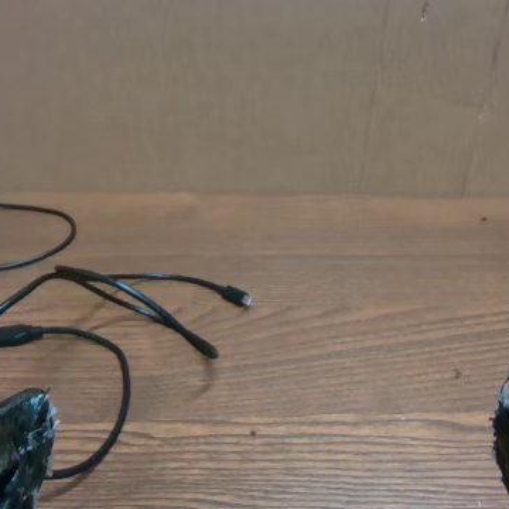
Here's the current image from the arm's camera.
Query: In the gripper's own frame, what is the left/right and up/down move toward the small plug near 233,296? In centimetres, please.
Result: Aligning the claw with the small plug near 233,296 in the gripper's own frame takes 4.2 cm left and 14.0 cm down.
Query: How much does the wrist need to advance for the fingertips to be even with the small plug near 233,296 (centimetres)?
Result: Approximately 28.0 cm.
